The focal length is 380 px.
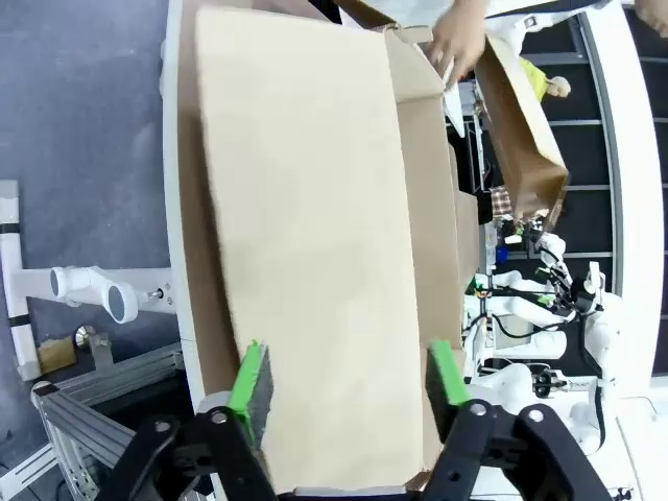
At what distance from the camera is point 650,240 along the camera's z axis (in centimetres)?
345.3

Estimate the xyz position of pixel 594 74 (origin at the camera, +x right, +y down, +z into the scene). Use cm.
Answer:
(329.7, -229.6, 357.2)

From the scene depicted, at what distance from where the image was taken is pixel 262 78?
177 millimetres

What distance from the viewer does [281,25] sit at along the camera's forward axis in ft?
0.59

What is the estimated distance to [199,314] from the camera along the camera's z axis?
20.3 centimetres

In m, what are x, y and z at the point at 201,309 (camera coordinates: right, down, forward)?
(-0.075, 0.030, 0.205)

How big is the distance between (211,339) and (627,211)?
4.98 m

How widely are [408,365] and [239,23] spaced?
24.1 cm

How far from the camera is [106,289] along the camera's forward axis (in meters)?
0.39

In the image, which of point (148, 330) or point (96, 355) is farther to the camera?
point (148, 330)

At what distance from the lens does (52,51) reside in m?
0.76

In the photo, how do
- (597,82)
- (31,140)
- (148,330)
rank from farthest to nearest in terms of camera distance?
(597,82) > (148,330) > (31,140)

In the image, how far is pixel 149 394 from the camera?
83.0cm

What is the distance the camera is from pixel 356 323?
0.23m

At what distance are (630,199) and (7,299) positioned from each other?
208.65 inches

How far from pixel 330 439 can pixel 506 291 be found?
268.0 centimetres

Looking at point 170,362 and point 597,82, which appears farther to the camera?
point 597,82

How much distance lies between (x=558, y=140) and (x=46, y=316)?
508.7 centimetres

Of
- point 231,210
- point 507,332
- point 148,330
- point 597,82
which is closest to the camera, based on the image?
point 231,210

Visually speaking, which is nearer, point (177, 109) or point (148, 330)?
point (177, 109)

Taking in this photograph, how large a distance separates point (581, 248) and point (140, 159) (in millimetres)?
4864

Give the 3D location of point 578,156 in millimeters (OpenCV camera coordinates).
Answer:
(3061, -1251, 3922)

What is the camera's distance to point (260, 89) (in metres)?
0.18
